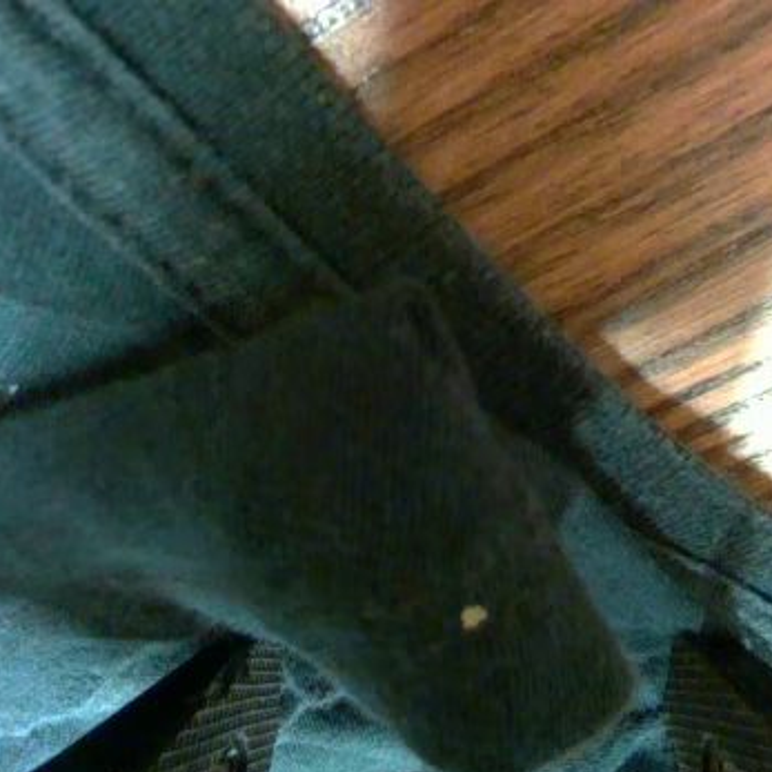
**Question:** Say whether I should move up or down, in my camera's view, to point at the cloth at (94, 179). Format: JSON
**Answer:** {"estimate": "up"}

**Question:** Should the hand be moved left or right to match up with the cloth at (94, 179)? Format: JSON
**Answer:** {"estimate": "left"}

